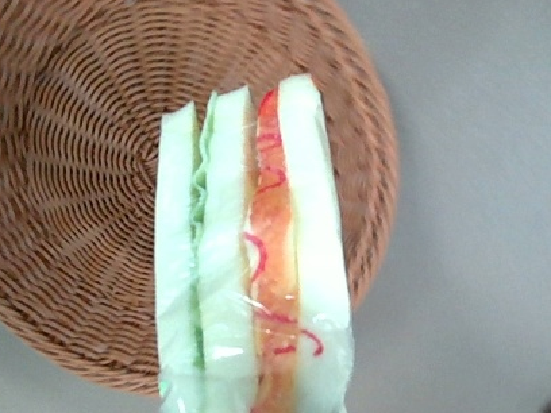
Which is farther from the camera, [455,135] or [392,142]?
[455,135]

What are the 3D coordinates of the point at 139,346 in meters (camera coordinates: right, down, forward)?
(-0.095, 0.099, 0.375)

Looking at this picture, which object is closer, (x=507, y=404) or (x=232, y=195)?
(x=232, y=195)

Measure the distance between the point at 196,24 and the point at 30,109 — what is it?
0.131m

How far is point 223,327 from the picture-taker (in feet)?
0.393

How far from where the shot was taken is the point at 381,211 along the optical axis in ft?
1.001

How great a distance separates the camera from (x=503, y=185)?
345 millimetres

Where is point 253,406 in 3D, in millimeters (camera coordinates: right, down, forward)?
(-5, 43, 111)

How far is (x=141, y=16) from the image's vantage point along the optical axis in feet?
1.152

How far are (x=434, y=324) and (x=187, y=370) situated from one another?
0.959 feet

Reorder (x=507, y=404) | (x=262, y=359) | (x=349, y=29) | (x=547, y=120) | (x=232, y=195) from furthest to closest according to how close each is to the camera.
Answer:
(x=507, y=404)
(x=547, y=120)
(x=349, y=29)
(x=232, y=195)
(x=262, y=359)

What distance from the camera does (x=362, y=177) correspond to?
1.037ft

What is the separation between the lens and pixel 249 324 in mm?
120

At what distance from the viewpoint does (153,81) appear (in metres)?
0.357

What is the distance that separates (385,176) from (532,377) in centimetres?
20.3

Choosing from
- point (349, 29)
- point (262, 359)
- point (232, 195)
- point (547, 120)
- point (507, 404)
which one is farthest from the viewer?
point (507, 404)

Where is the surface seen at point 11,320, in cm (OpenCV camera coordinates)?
(-17.5, 7.7, 36.5)

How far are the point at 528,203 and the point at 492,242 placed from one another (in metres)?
0.036

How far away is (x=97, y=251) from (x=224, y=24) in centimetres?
18.2

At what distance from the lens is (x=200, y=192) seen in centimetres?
14.1

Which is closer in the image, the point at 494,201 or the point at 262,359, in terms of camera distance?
the point at 262,359

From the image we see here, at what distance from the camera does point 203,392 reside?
0.375 feet

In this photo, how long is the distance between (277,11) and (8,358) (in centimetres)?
34.5
